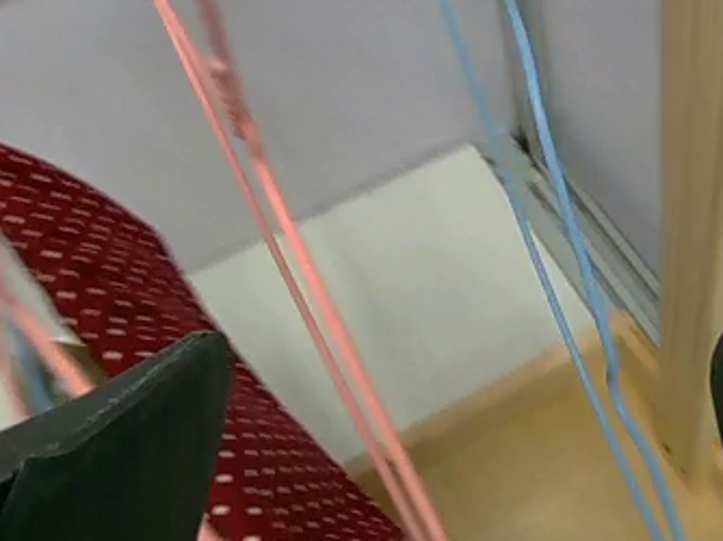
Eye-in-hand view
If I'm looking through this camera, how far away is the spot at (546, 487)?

Maybe 640 millimeters.

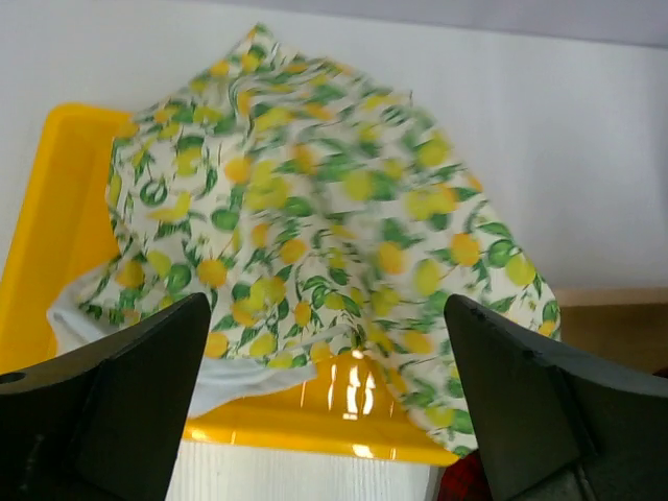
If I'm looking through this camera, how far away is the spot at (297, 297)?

Maybe 326 millimeters.

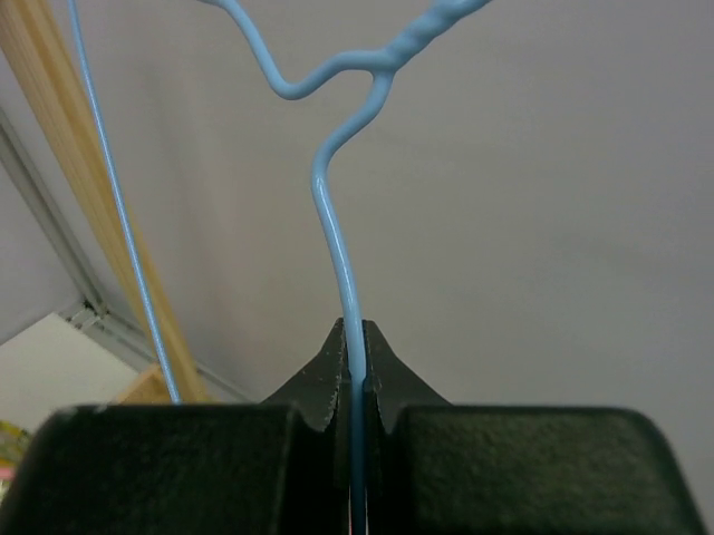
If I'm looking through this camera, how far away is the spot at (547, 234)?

Maybe 281 millimeters.

